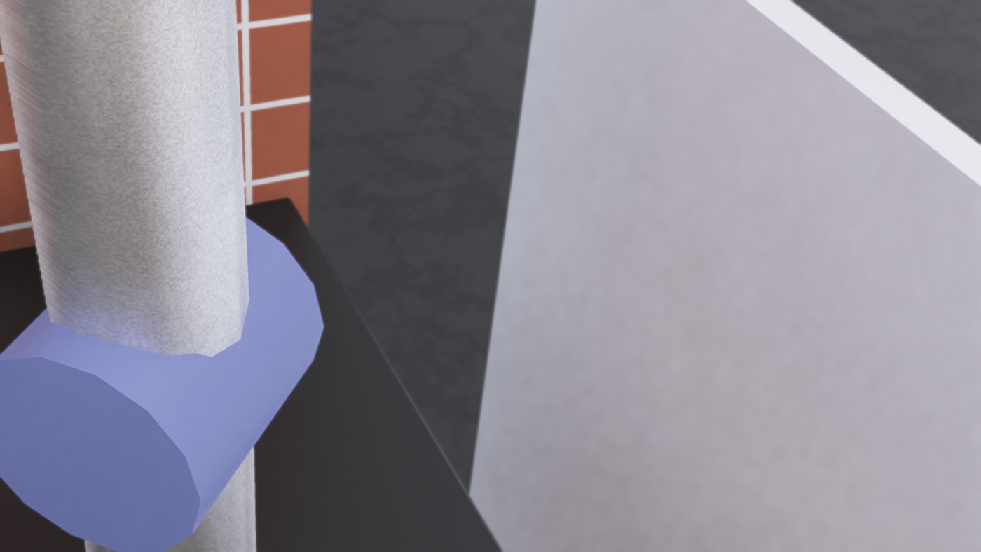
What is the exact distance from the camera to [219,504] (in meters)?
0.363

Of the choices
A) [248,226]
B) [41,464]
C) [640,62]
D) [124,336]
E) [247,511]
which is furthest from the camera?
[640,62]

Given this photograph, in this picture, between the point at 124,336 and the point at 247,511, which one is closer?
the point at 124,336

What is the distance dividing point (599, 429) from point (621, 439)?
0.083ft

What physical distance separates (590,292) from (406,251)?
1448 millimetres

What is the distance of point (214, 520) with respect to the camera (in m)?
0.366

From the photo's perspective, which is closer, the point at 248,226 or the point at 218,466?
the point at 218,466

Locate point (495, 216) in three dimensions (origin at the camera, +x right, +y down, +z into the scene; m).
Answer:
(0.008, -0.108, 2.294)

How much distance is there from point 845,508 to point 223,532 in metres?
0.316

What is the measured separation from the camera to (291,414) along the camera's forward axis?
1.933 feet

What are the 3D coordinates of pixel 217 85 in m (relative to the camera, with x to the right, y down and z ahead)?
(-0.061, -0.043, 0.286)

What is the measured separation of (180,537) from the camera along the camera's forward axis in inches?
13.10

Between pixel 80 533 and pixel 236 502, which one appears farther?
pixel 236 502

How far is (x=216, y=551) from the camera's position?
37.5cm

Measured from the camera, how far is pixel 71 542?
1.709ft

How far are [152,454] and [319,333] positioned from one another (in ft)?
0.236

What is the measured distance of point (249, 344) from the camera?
340 mm

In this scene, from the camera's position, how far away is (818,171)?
0.546 metres

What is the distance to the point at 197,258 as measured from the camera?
1.006 ft

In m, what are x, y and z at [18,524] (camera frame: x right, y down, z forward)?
(-0.194, 0.102, 0.525)

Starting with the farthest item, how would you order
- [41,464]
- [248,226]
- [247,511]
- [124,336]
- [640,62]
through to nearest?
[640,62]
[247,511]
[248,226]
[41,464]
[124,336]

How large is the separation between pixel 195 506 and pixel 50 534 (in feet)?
0.759
